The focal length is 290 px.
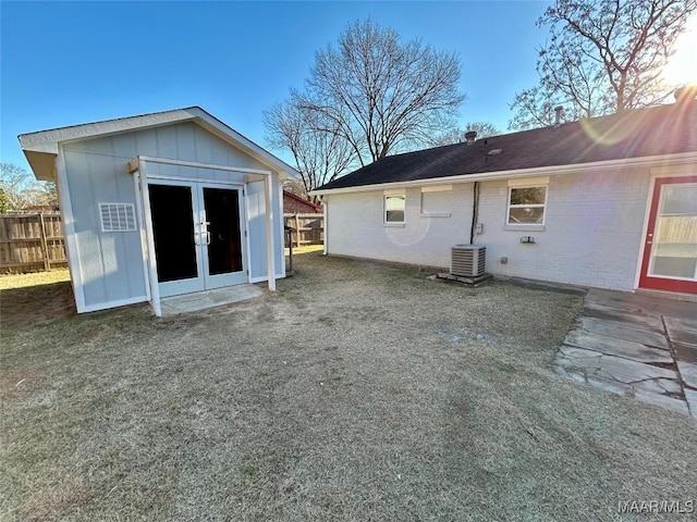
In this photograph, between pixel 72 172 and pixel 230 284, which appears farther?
pixel 230 284

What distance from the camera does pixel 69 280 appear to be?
25.1 ft

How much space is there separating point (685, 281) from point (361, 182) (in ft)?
27.7

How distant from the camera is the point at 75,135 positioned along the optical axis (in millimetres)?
4160

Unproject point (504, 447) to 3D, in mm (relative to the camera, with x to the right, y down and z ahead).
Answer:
(1072, 1281, 1998)

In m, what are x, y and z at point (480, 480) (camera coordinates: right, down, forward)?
(0.79, 1.31, 1.74)

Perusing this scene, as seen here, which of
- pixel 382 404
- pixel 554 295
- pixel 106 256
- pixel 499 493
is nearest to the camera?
pixel 499 493

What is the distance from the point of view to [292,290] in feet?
20.7

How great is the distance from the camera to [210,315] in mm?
4734

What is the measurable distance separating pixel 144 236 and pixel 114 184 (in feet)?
3.04

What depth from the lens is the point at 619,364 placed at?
3.10 m

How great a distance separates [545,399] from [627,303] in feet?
13.7

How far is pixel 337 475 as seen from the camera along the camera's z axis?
70.1 inches

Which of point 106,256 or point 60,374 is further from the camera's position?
point 106,256

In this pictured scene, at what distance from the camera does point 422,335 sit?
13.0ft

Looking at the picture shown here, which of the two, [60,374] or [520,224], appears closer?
[60,374]

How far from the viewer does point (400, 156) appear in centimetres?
1256

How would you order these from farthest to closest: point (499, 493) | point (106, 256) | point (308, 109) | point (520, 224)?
point (308, 109)
point (520, 224)
point (106, 256)
point (499, 493)

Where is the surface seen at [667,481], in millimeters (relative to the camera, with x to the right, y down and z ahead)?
(1883, 1303, 1722)

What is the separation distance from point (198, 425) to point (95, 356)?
2.14 meters

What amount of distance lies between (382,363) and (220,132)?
5217 millimetres

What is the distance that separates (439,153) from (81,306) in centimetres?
1074

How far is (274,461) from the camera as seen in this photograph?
1.89 m
